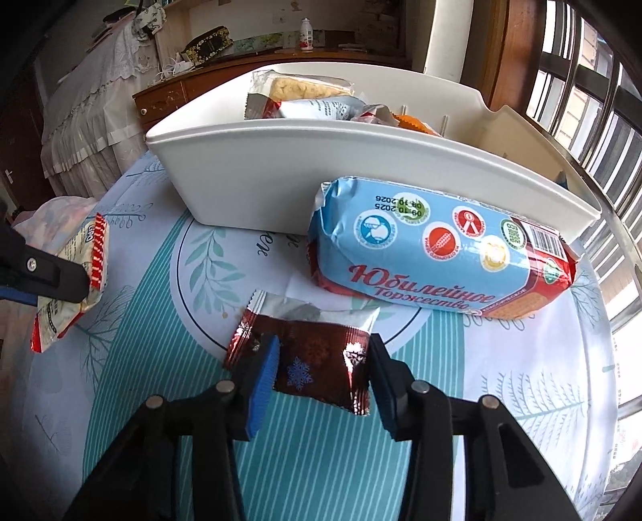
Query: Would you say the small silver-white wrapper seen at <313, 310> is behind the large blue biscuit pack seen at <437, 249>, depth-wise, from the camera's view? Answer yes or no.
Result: yes
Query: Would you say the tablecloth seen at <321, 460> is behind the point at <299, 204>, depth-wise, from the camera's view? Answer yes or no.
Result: no
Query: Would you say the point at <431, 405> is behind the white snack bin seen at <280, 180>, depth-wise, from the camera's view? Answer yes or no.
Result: no
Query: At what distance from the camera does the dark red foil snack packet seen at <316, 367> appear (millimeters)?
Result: 108 mm from the camera.
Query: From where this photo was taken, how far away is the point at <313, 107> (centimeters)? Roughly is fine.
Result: Roughly 11 cm.
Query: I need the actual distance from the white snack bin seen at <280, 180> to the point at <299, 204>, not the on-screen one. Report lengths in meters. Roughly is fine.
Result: It's about 0.02 m.
